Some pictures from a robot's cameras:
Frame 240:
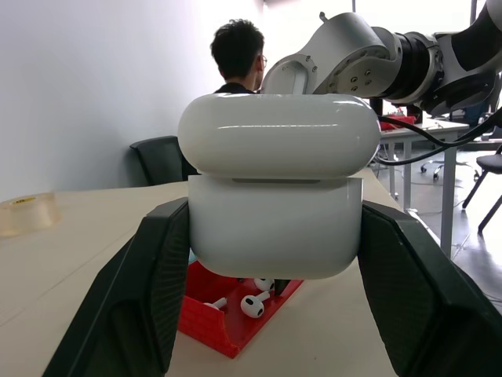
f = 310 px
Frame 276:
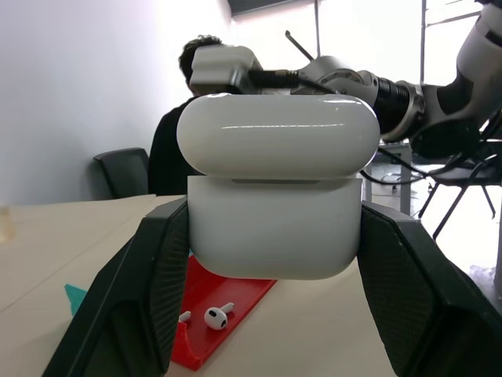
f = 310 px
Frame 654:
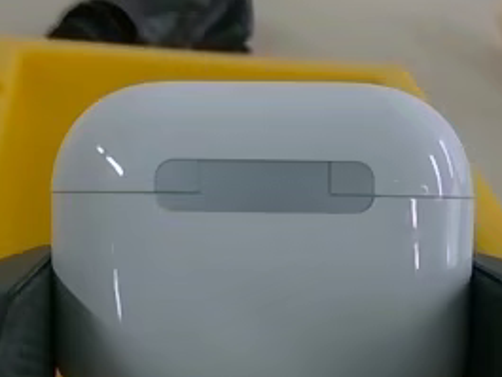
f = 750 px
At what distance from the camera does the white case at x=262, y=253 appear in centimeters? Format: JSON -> {"estimate_cm": 8.5}
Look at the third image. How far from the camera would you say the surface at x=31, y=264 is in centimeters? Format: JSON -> {"estimate_cm": 8.8}
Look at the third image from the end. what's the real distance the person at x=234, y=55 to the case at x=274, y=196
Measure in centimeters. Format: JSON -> {"estimate_cm": 96.0}
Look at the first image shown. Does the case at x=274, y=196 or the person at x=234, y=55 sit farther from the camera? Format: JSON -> {"estimate": "person"}
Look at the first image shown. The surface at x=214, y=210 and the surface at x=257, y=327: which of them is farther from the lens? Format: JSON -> {"estimate": "surface at x=257, y=327"}
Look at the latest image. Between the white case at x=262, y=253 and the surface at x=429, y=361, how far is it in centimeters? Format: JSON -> {"estimate_cm": 2.3}
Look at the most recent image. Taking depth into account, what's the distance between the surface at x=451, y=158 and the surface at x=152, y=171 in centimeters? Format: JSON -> {"estimate_cm": 3.5}
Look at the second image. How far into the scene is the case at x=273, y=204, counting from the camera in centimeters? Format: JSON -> {"estimate_cm": 8.7}
